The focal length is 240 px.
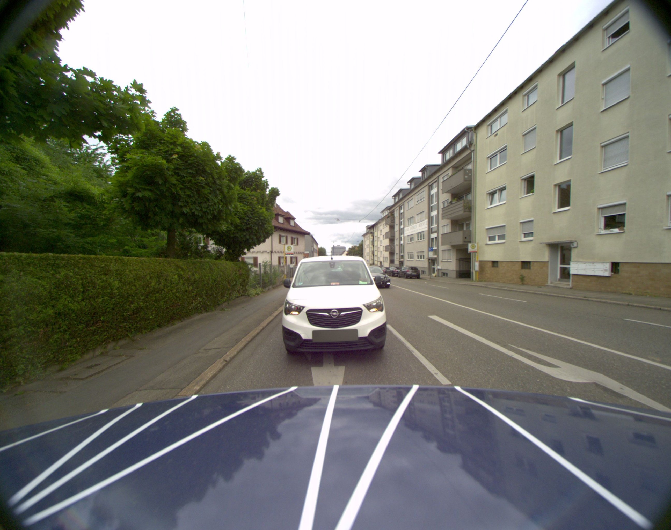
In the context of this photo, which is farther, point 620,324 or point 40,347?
point 620,324

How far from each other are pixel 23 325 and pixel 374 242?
6607 cm

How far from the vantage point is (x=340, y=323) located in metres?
3.49

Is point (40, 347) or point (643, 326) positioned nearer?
point (40, 347)

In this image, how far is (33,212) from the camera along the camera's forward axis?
759 centimetres

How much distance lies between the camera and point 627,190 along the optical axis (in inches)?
403

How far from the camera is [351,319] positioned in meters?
3.52

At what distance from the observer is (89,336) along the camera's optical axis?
3654mm

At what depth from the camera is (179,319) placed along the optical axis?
585 centimetres

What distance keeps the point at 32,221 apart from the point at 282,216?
25841 mm

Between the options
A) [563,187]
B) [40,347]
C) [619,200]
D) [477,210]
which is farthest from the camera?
[477,210]

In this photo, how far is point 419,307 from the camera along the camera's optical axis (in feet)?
28.8

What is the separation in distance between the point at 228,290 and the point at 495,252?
1919cm

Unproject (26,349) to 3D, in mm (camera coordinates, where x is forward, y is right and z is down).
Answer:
(2867, -3779, 992)

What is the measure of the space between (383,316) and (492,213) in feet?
63.8

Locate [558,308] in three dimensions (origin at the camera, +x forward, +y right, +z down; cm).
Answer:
(850, 799, 147)

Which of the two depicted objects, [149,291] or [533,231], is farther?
[533,231]

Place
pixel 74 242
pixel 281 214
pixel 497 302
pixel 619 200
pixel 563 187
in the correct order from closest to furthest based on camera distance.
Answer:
pixel 74 242, pixel 497 302, pixel 619 200, pixel 563 187, pixel 281 214

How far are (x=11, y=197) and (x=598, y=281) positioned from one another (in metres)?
23.0

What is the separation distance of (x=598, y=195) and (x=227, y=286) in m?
17.3

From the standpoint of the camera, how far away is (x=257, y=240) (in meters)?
10.2

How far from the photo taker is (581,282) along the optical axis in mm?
12152

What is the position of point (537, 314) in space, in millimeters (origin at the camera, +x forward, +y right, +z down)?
(7336, 6249, 1471)
